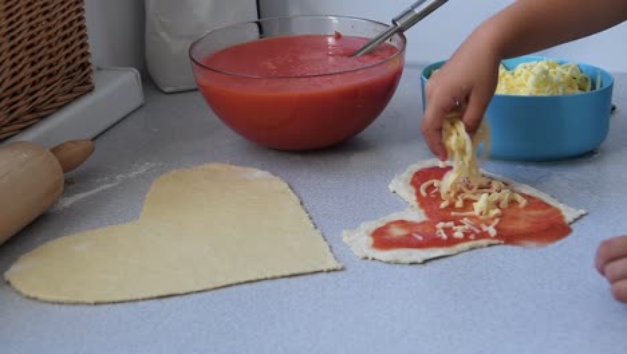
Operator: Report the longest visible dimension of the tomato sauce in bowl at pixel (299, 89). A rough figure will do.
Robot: 198mm
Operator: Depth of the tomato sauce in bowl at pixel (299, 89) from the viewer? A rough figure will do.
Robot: 1198mm
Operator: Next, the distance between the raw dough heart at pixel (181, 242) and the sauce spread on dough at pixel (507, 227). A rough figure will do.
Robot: 290mm
